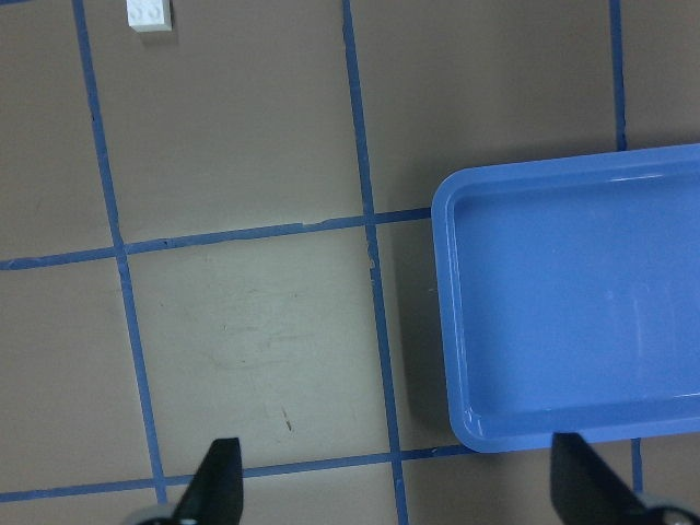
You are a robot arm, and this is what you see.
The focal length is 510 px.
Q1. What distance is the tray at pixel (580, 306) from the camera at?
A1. The tray at pixel (580, 306) sits about 0.488 m away.

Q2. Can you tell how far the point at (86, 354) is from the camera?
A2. Roughly 0.501 m from the viewpoint.

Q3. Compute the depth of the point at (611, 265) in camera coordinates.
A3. I'd estimate 0.483 m.

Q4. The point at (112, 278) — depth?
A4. Looks like 0.491 m.

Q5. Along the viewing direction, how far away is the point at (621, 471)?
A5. That's 0.511 m.

